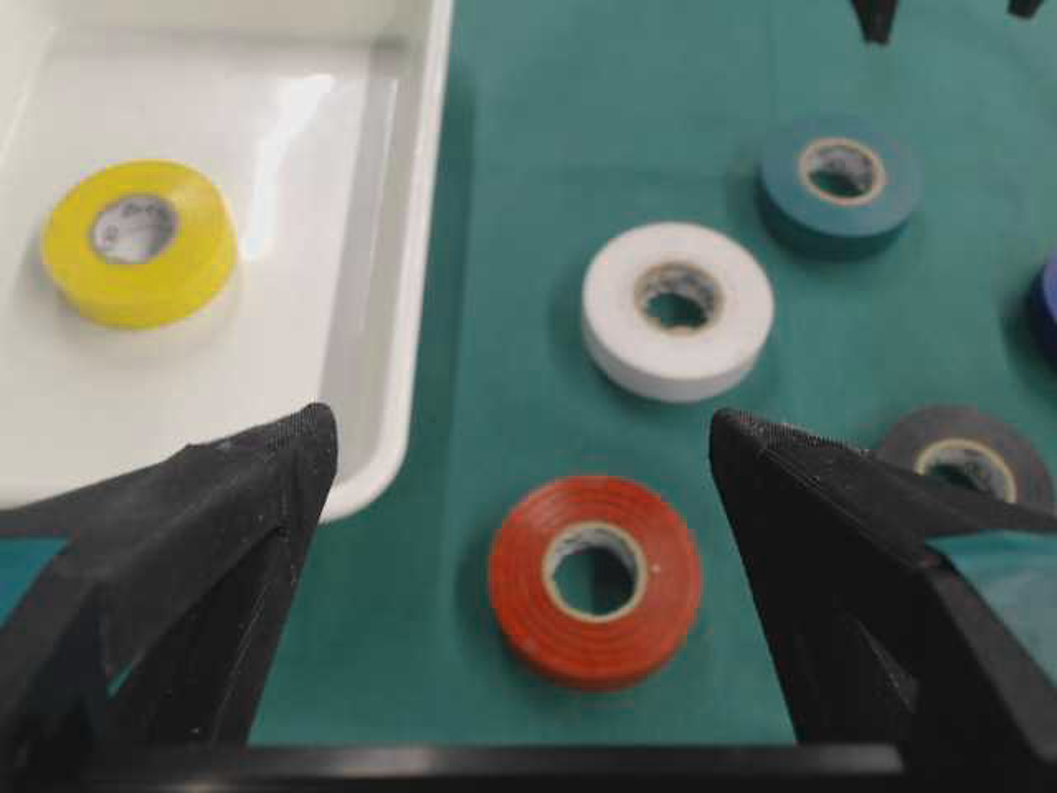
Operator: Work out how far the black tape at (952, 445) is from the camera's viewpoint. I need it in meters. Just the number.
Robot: 0.392
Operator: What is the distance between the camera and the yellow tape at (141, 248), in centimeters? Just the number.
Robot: 43.8
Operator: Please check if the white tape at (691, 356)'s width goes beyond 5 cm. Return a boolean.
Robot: True
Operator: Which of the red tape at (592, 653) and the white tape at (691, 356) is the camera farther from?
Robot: white tape
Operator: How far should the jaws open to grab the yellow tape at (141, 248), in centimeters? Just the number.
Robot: 7.4
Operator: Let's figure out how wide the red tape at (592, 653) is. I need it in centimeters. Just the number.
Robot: 7.4
